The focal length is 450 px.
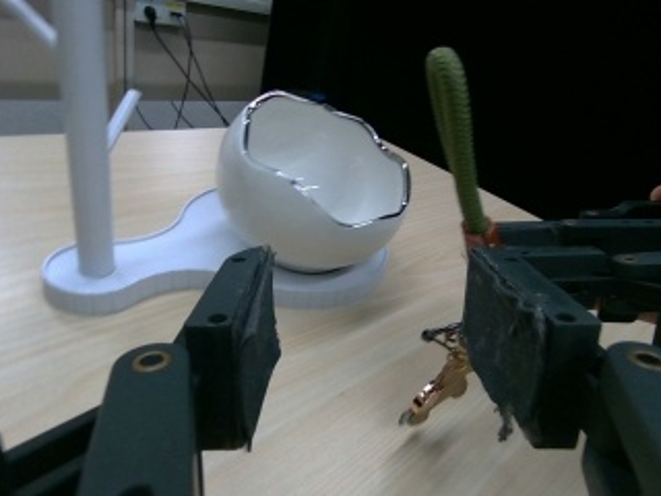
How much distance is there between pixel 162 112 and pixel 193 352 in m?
1.891

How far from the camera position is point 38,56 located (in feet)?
4.506

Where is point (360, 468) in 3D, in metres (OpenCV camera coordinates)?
(0.014, 0.104, 0.211)

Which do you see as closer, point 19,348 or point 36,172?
point 19,348

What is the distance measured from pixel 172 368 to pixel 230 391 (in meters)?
0.012

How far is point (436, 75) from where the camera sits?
0.526ft

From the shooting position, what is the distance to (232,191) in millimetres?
279

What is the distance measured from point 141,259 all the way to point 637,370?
281mm

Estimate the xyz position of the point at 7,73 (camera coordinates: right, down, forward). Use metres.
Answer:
(-0.969, -0.524, 1.343)

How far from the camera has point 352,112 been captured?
144.0 centimetres

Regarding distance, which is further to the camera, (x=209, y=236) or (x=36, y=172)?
(x=36, y=172)

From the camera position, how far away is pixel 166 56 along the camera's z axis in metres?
1.661

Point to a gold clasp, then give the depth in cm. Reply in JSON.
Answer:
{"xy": [434, 393], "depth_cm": 20.5}

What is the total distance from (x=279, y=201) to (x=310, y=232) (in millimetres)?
26

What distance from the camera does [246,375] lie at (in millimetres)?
78

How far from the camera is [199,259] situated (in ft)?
0.989

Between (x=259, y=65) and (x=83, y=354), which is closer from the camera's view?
(x=83, y=354)

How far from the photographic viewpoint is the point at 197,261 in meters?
0.298

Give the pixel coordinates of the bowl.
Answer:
[310, 176]
